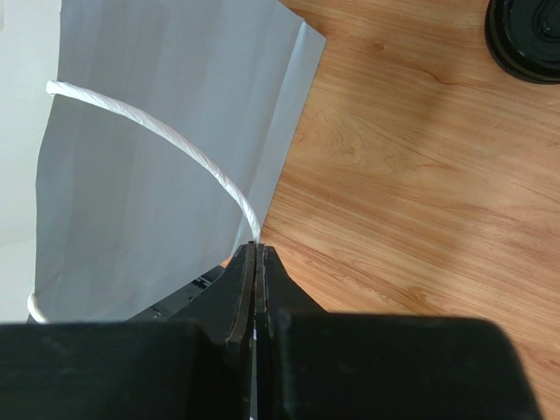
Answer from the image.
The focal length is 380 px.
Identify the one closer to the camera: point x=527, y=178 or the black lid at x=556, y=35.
The black lid at x=556, y=35.

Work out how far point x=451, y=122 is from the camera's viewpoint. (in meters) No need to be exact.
0.31 m.

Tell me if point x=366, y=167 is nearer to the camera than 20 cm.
No.

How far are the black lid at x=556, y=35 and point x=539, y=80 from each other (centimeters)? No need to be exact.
3 cm.

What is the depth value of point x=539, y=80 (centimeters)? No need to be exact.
27 cm.

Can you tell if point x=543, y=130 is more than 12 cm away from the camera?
Yes.

